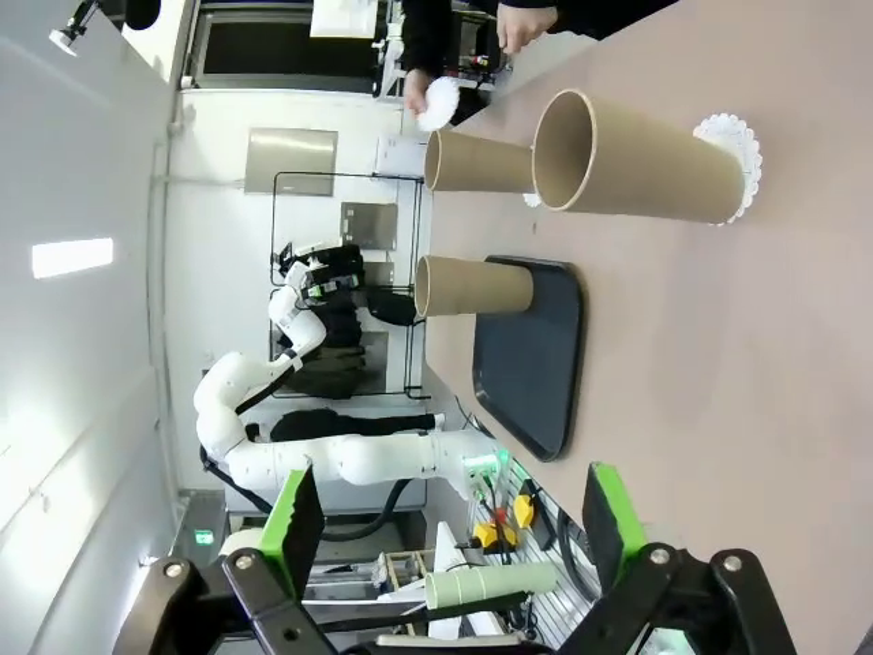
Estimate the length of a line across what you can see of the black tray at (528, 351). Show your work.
Physical span ≈ 26.5 cm
Edge pixels: (517, 438), (538, 261)
Span in the image = √((538 - 517)² + (438 - 261)²) = 178 px
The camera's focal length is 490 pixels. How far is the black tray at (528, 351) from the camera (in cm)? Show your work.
Depth = focal length × physical span / span in the image = 490 × 26.5 / 178 = 72.9 cm
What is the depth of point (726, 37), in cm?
31.4
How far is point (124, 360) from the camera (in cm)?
319.5
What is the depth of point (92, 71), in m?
2.111
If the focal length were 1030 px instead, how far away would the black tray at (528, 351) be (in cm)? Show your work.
Depth = focal length × physical span / span in the image = 1030 × 26.5 / 178 = 153.3 cm
